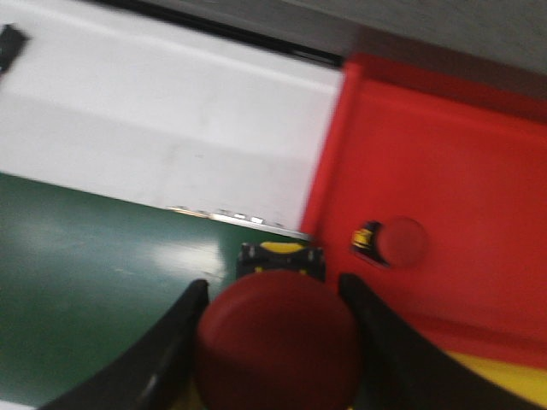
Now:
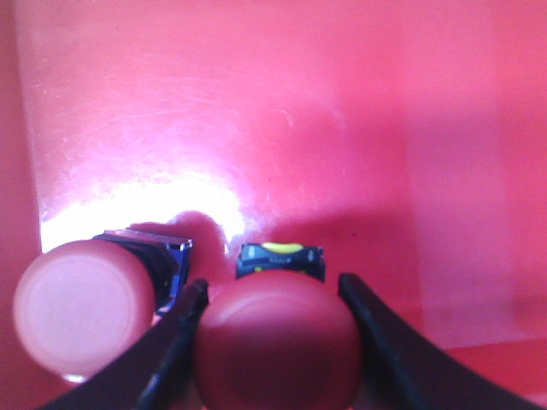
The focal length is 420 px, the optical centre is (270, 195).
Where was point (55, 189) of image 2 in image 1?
[343, 197]
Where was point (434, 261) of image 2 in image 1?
[512, 295]
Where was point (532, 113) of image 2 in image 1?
out of view
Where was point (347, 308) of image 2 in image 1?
on the gripper
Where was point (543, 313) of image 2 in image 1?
out of view
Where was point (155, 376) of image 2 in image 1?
on the gripper
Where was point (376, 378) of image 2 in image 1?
on the gripper
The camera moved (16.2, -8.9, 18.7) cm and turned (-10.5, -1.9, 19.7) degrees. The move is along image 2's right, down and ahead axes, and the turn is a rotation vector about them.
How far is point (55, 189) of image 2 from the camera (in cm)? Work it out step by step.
In image 1: (343, 197)
Lens distortion: small
Corrected for the turn = (343, 197) rotated by (10.5, 1.9, -19.7) degrees = (342, 92)
Shift in x = 342 − 55 = 287 px
Pixels from centre = 342 − 270 = 72 px
Depth = (focal length × move right − pixels from centre × move ahead) ÷ shift = (420 × 16.2 − 72 × 18.7) ÷ 287 = (6804 − 1346.4) ÷ 287 = 5457.6 ÷ 287 = 19.0 cm
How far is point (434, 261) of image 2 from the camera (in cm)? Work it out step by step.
In image 1: (512, 295)
Lens distortion: small
Corrected for the turn = (512, 295) rotated by (10.5, 1.9, -19.7) degrees = (535, 129)
Shift in y = 129 − 261 = -132 px
Pixels from centre = 129 − 195 = -66 px
Depth = (focal length × move down − pixels from centre × move ahead) ÷ shift = (420 × (-8.9) − (-66) × 18.7) ÷ (-132) = (-3738 − (-1234.2)) ÷ (-132) = -2503.8 ÷ (-132) = 19.0 cm
